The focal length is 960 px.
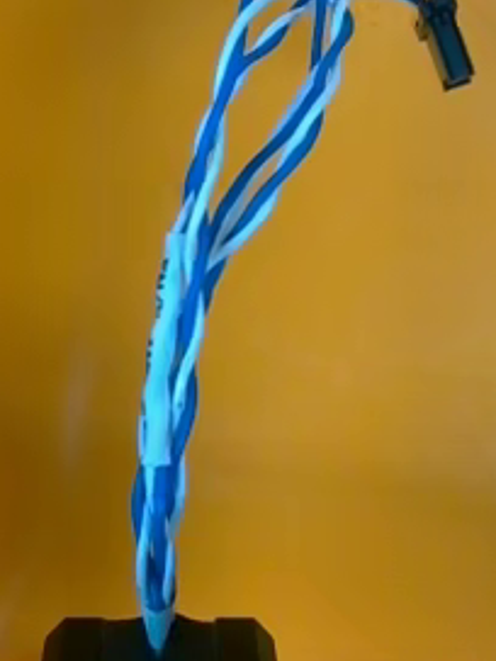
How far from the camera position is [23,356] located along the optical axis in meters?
0.173

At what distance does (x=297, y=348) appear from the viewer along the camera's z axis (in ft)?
0.557

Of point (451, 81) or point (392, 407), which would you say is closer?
point (451, 81)

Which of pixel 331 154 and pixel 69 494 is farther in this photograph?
pixel 69 494

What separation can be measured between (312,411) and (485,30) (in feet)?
0.234

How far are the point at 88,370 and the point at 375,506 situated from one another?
5.7 centimetres

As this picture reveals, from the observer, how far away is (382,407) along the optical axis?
17.4 cm

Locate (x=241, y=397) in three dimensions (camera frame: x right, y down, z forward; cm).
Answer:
(-0.1, 1.1, 17.4)

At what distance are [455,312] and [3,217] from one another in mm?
78

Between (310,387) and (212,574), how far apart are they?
4.4 cm

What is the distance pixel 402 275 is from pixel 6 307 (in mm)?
69

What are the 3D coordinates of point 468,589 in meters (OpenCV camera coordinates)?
(0.040, 0.047, 0.189)

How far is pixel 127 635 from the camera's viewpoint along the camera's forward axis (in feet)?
0.344

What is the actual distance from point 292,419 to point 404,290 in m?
0.031

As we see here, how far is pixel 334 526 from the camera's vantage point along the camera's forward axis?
7.27 inches

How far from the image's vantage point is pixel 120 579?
0.632 feet

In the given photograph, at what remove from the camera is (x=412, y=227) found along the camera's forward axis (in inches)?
6.28

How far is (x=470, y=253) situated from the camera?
161mm

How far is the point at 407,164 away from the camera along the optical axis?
15.5 cm

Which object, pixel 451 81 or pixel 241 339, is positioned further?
pixel 241 339

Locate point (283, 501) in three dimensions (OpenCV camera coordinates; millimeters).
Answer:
(6, 31, 183)
